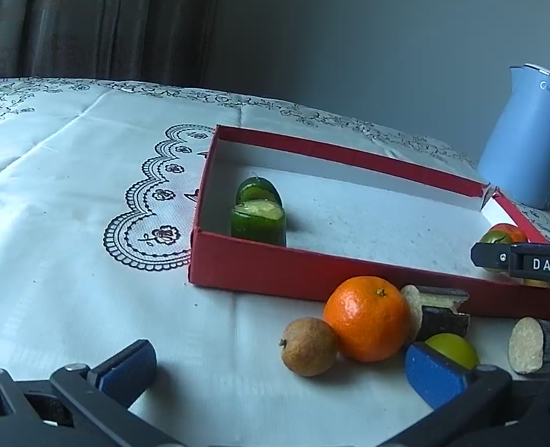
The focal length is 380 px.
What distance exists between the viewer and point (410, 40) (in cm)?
105.5

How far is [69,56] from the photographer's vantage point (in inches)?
27.44

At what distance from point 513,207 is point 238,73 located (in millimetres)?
1098

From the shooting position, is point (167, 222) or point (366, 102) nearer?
point (167, 222)

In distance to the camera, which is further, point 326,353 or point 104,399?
point 326,353

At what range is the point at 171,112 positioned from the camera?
46.4 cm

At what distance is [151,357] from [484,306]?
0.203 m

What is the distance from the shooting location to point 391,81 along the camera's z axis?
112.8 cm

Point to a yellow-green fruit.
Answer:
[453, 350]

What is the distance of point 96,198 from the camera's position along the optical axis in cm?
24.9

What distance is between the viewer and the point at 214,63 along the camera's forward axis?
49.51 inches

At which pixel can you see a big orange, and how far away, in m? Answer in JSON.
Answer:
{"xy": [366, 318], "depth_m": 0.163}

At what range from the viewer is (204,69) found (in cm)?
127.7

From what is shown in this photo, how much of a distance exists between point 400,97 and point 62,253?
1168mm

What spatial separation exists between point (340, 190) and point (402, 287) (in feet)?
0.537

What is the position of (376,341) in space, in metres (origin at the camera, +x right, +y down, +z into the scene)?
(0.046, 0.053, 0.162)

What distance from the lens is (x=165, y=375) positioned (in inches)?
5.65

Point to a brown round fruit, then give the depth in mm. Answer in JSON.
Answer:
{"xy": [309, 346], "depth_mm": 152}

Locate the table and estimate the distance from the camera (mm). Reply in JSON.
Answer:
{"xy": [39, 246], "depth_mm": 191}

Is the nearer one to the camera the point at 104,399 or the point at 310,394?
the point at 104,399

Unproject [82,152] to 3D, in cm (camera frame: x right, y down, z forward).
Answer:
(-17.6, -6.8, 31.2)
